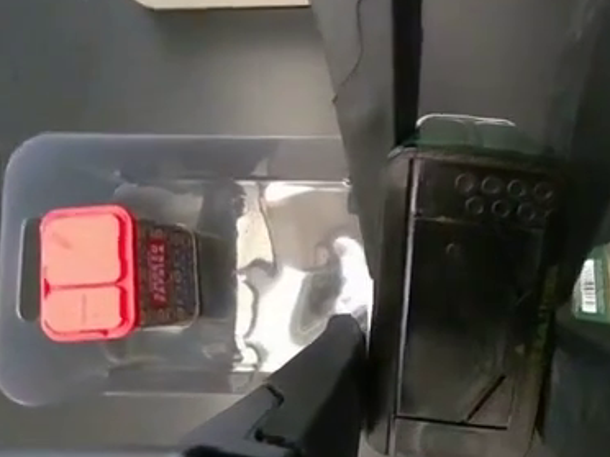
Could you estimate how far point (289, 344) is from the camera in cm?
34.0

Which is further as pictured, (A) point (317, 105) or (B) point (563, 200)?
(A) point (317, 105)

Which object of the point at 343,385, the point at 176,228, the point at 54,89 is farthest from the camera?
the point at 54,89

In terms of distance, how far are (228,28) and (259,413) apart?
1.137 feet

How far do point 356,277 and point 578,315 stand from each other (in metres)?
0.136

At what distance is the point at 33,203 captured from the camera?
31.2 cm

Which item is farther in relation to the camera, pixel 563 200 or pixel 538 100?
pixel 538 100

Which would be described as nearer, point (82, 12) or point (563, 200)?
point (563, 200)

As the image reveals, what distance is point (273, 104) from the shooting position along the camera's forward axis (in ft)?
1.185

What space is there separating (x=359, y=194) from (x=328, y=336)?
26mm

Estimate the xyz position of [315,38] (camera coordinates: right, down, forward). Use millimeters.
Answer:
(8, -126, 361)

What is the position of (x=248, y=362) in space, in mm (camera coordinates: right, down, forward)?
(-34, 85, 343)

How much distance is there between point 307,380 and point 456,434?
0.107 feet

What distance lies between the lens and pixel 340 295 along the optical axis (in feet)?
1.111

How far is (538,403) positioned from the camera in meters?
0.086

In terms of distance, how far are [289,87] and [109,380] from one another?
0.222m

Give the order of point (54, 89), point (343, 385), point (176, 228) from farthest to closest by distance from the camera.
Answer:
1. point (54, 89)
2. point (176, 228)
3. point (343, 385)

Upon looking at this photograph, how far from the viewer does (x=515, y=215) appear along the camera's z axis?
0.078 metres

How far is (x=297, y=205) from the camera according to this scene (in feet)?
1.144

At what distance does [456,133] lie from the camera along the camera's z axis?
3.33 inches

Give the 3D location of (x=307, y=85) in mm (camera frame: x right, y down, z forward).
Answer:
(3, -94, 358)

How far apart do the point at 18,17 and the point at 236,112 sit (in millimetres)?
163

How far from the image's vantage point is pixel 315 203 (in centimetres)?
34.7
